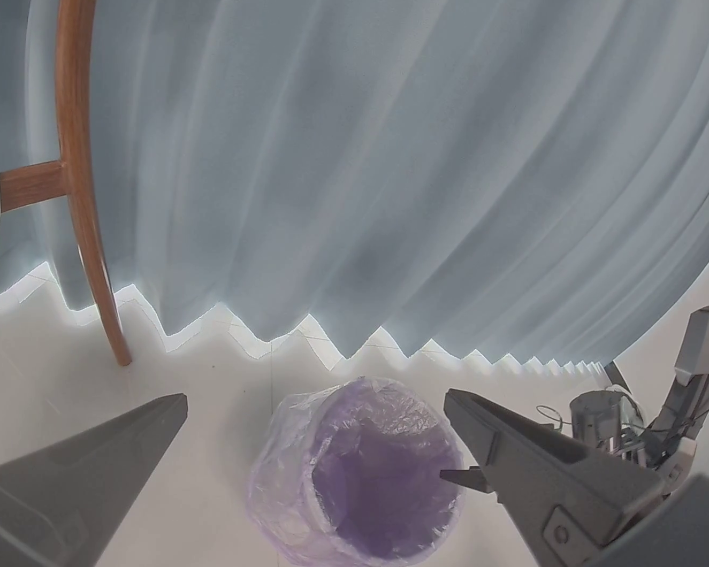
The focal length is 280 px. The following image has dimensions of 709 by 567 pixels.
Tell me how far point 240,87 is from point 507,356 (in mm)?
1208

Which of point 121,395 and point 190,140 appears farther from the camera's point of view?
point 121,395

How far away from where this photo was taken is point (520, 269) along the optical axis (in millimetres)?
658

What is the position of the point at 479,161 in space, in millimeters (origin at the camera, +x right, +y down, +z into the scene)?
(191, -176, 380)

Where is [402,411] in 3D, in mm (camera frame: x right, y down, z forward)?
(72, 183, 385)

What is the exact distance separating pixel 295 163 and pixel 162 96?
0.204 meters

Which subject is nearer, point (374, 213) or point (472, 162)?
point (472, 162)

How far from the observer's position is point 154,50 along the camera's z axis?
8.41 inches

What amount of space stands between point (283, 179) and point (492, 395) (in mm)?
904

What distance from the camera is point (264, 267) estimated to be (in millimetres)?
500

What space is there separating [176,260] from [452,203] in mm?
448

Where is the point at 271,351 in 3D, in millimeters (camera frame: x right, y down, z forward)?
(-195, 165, 633)

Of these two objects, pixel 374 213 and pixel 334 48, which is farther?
pixel 374 213

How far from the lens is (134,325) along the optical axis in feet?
1.635

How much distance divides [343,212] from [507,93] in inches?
11.69

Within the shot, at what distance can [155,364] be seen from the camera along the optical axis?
47.3 cm

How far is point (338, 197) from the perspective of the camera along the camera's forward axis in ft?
1.198

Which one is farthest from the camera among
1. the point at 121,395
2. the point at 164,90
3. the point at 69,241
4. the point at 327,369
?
the point at 327,369

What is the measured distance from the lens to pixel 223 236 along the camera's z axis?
1.403ft

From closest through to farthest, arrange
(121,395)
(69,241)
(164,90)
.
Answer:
(164,90), (69,241), (121,395)

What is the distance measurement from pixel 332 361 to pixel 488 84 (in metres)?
0.657

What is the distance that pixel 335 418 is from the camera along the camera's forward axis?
13.50 inches

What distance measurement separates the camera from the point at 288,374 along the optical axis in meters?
0.614
